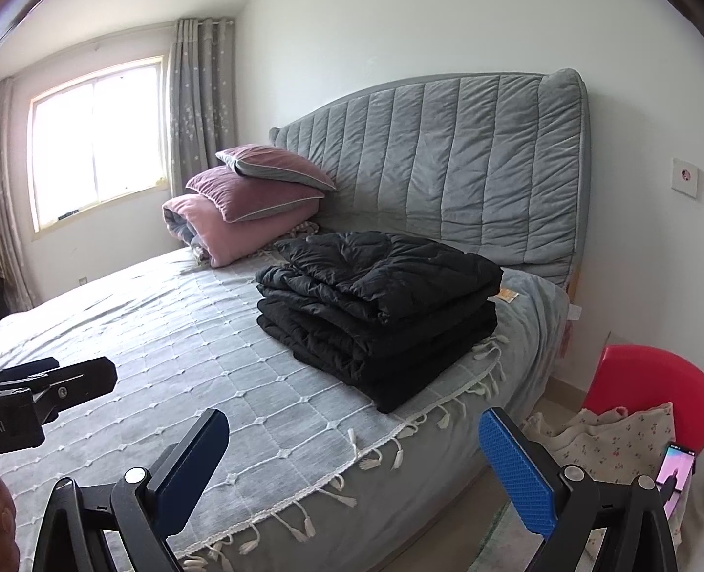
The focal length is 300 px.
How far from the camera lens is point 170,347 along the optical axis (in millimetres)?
579

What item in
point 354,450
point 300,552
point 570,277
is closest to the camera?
point 300,552

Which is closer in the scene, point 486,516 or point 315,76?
point 486,516

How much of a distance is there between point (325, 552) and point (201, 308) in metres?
0.71

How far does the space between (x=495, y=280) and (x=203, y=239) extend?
3.501 feet

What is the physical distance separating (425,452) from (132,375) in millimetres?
567

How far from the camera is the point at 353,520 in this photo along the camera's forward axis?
275 millimetres

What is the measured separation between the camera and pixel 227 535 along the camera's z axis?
0.21 metres

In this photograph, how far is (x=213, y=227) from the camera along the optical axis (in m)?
1.14

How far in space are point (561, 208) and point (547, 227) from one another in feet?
0.26

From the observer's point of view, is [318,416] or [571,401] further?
[571,401]

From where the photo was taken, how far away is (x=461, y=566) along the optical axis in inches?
19.04

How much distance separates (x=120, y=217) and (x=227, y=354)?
265.0 centimetres

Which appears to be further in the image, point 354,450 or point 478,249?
point 478,249

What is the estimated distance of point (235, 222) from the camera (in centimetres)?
113.0

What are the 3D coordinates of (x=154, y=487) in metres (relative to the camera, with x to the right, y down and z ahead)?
(-0.057, 0.054, 0.057)

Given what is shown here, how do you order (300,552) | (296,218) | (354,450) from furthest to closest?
(296,218)
(354,450)
(300,552)

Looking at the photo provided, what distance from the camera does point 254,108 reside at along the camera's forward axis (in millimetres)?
2319

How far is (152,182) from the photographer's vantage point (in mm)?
2406

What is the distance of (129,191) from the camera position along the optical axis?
2225 mm

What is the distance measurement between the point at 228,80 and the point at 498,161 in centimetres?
300.8

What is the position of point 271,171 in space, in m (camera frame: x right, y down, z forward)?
(-0.322, -0.472, 1.139)

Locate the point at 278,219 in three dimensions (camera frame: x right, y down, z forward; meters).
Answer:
(-0.320, -0.299, 1.289)
